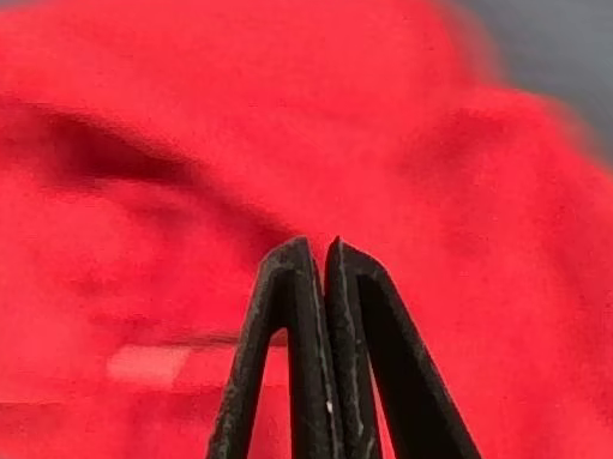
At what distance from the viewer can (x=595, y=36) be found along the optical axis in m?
0.23

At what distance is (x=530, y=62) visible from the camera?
0.764ft

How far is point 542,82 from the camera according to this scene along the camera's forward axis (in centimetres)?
23.3

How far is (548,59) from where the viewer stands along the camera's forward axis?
233 millimetres
